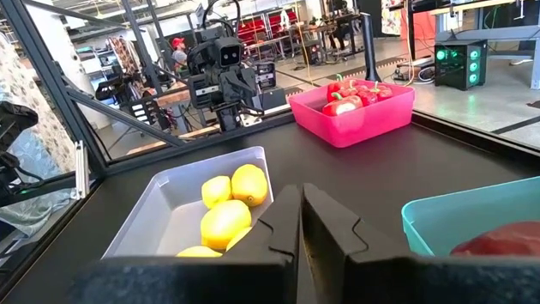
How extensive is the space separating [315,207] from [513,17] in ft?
12.906

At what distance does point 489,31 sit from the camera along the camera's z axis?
2.908 meters

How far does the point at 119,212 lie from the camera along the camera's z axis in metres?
0.519

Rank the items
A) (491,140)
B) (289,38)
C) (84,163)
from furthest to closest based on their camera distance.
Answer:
(289,38) → (84,163) → (491,140)

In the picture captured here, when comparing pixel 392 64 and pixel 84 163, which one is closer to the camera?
pixel 84 163

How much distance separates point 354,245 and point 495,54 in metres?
3.951

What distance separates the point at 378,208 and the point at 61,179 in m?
0.773

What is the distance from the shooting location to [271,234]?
0.067 meters

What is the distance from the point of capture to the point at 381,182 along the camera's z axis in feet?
1.315

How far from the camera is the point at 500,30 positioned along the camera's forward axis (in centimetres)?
284.3

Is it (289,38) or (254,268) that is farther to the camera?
(289,38)

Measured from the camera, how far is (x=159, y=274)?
0.035 meters

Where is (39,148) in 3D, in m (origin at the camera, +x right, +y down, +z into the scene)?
(-2.344, -0.030, 2.809)

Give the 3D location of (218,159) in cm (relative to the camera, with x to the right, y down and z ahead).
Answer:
(-8.6, 1.2, 46.1)

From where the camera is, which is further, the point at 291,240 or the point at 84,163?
the point at 84,163

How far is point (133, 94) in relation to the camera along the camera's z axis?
2.990 meters

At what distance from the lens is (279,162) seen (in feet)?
1.779

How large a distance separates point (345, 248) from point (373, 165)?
16.38 inches

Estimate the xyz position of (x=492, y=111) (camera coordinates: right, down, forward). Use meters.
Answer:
(1.933, -0.354, 2.410)

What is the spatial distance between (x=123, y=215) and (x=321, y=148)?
1.284ft

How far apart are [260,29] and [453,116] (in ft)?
11.250

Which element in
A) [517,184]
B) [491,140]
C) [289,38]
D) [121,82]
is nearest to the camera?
[517,184]

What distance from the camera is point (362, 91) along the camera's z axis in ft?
1.927
